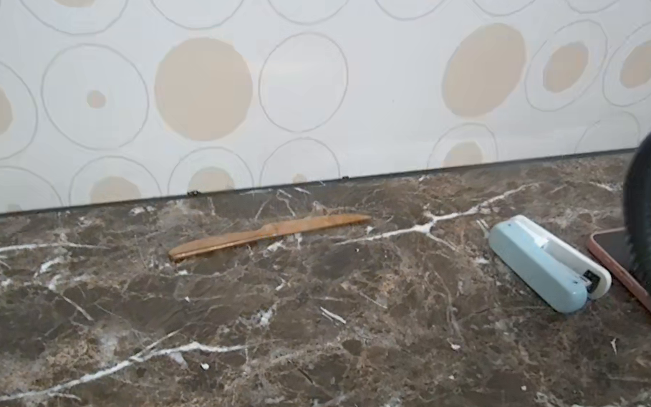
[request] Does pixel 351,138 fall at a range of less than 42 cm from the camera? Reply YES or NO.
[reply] NO
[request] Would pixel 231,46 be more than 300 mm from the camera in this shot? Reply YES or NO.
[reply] YES
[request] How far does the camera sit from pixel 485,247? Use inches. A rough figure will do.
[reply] 20
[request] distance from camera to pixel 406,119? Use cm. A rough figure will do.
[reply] 62
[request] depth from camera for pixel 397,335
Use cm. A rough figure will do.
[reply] 41
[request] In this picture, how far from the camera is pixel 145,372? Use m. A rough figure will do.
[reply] 0.35
